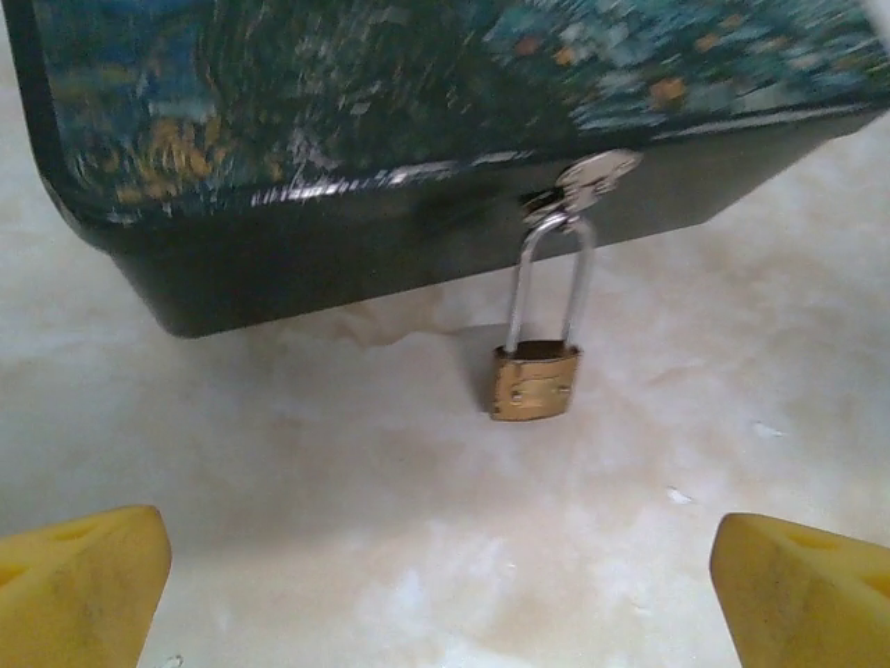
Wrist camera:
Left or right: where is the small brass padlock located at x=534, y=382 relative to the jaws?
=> Right!
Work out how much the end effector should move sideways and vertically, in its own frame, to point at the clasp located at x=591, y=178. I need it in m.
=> The alignment correction needed for the clasp located at x=591, y=178 in the gripper frame is 0.040 metres to the right and 0.047 metres up.
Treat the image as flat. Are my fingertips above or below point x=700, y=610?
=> The fingertips appear above point x=700, y=610 in the image.
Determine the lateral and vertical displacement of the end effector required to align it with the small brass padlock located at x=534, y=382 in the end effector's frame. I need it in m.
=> Aligning the claw with the small brass padlock located at x=534, y=382 in the end effector's frame takes 0.032 metres to the right and 0.022 metres down.
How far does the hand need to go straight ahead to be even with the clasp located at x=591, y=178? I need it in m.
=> 0.079 metres along the approach axis.
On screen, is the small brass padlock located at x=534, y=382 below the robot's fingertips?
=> No.
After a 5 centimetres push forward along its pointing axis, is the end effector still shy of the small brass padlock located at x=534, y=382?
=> Yes.
